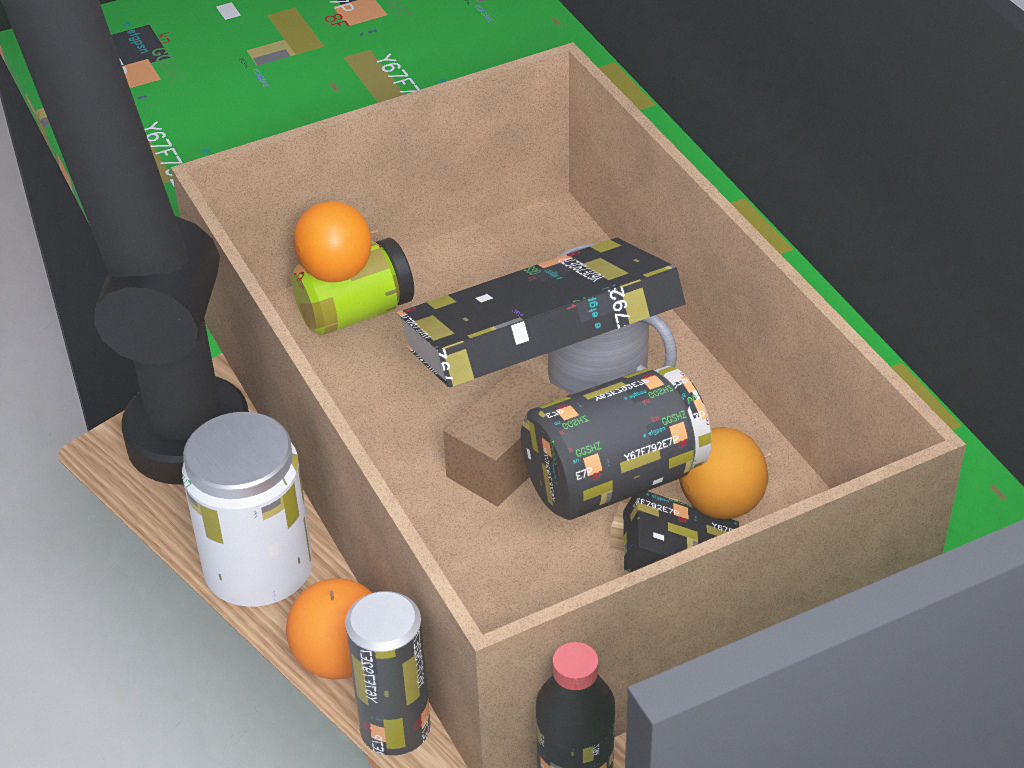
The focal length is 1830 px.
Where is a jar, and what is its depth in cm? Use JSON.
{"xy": [615, 440], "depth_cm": 134.3}
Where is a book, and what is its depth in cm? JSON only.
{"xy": [539, 310], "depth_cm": 141.3}
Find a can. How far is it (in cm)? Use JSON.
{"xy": [388, 672], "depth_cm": 128.1}
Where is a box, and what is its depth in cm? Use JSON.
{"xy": [495, 436], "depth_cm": 150.7}
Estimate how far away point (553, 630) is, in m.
1.239
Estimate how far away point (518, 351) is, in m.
1.405
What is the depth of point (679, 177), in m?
1.594
